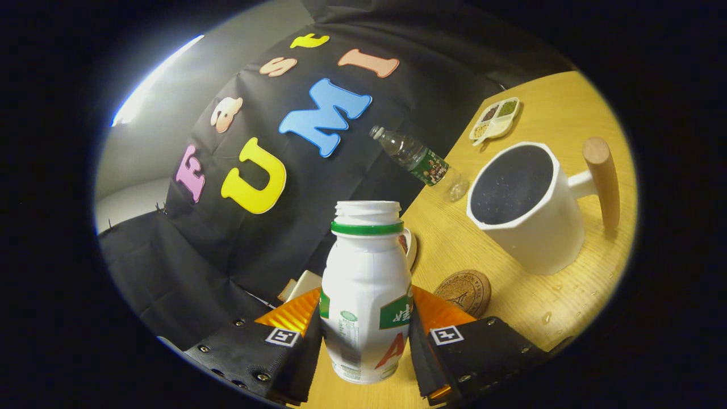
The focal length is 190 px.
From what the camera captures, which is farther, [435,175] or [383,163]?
[383,163]

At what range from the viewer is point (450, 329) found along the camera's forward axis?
6.4cm

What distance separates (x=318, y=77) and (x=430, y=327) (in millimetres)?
995

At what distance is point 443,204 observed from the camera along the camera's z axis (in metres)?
0.36

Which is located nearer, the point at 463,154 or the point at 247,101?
the point at 463,154

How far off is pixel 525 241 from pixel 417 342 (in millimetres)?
81

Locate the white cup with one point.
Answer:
(525, 210)

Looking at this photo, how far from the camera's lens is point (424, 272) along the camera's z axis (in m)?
0.24

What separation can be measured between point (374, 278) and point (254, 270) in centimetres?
88.2

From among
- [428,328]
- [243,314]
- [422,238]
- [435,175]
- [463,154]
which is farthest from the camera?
[243,314]

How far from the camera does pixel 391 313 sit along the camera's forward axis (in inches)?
3.42

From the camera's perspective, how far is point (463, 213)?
0.26 metres

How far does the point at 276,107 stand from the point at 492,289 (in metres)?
0.97

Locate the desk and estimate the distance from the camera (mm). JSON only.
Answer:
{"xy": [511, 296], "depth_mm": 100}

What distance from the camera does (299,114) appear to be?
2.135ft

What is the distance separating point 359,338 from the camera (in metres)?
0.08

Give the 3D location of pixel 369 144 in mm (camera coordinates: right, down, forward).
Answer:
(2, -296, 673)

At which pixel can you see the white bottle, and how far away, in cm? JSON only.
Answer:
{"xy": [366, 296], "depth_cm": 8.6}

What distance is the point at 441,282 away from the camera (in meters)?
0.19

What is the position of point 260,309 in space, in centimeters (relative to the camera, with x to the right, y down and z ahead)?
(-53.7, 55.9, 68.7)
